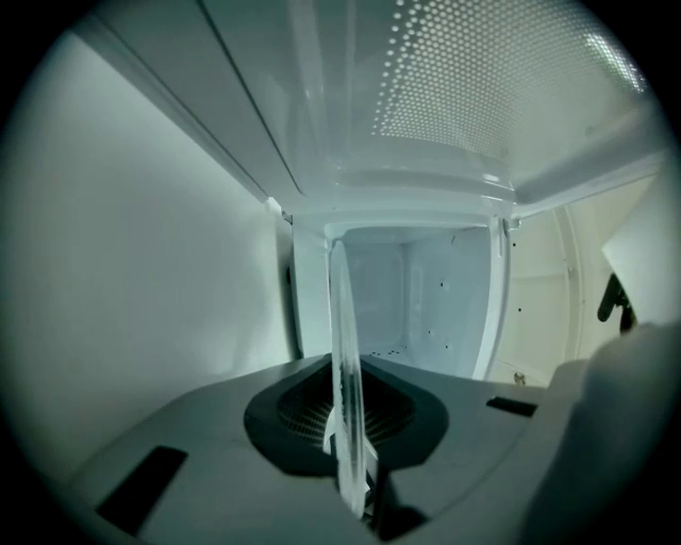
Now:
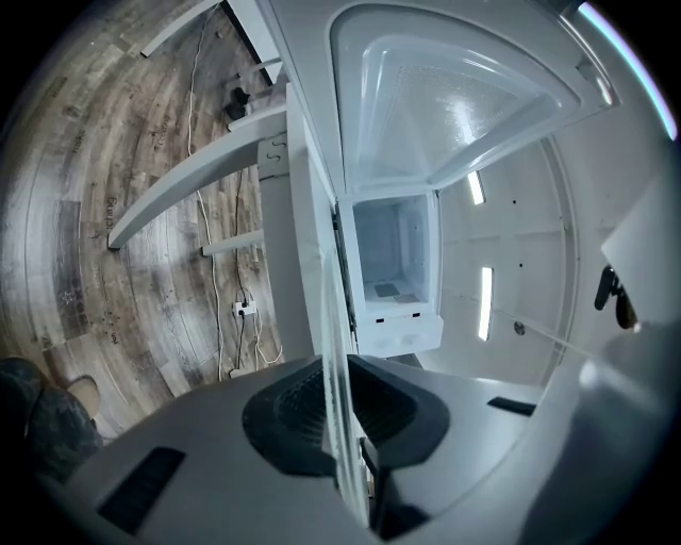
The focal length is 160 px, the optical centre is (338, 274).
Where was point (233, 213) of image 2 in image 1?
hidden
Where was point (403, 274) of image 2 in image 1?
[409, 348]
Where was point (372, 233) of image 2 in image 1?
[368, 283]
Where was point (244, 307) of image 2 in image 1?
hidden
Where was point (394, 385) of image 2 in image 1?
on the gripper
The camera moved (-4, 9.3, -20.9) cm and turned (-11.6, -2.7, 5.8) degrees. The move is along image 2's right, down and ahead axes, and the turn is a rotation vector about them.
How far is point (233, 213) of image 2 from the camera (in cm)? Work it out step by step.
In image 1: hidden, so can't triangulate
Estimated depth ≈ 98.6 cm
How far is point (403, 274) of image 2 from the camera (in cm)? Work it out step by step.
In image 1: (409, 348)
Lens distortion: too large to triangulate
Estimated depth ≈ 59.9 cm
